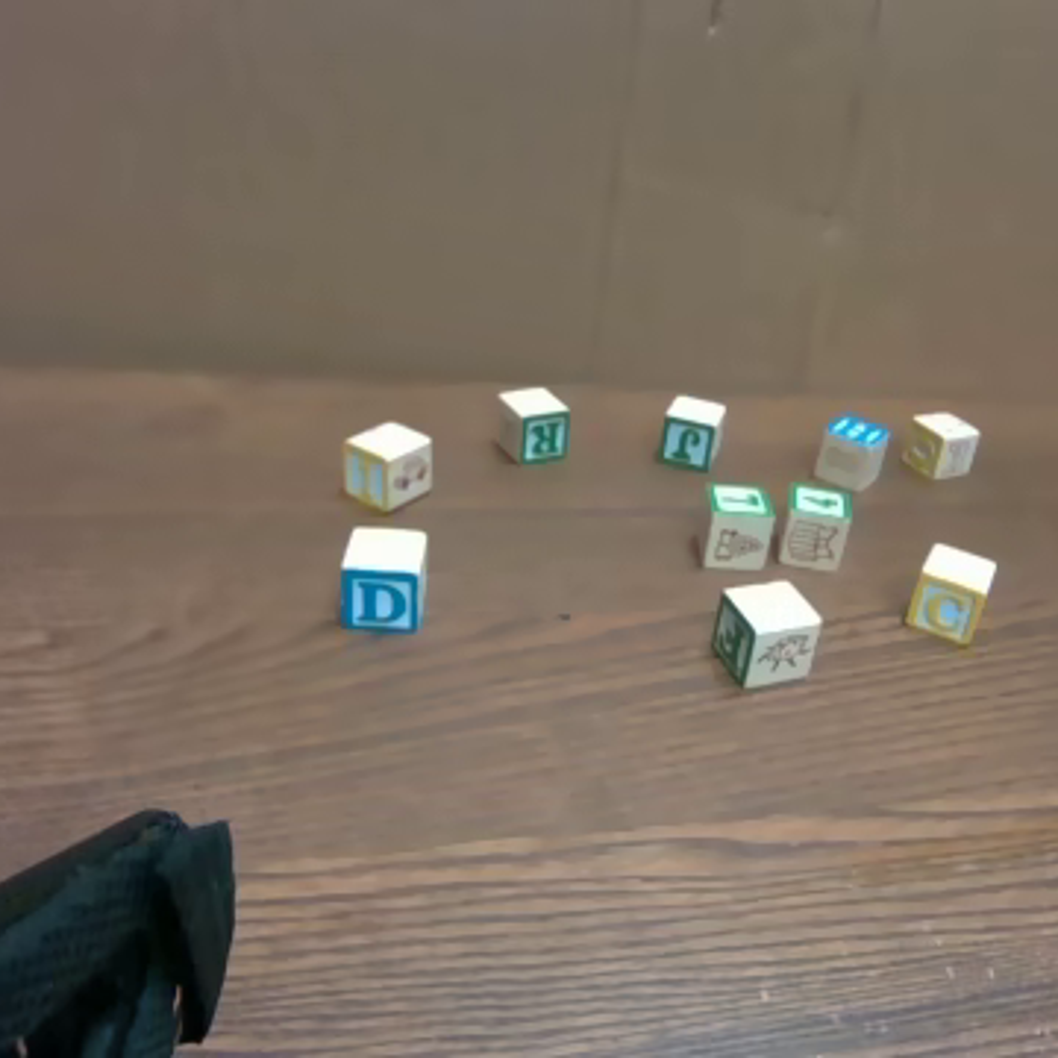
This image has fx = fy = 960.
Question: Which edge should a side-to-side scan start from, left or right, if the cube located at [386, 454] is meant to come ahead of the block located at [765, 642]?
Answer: left

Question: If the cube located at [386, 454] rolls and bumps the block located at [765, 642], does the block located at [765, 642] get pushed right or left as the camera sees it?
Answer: right

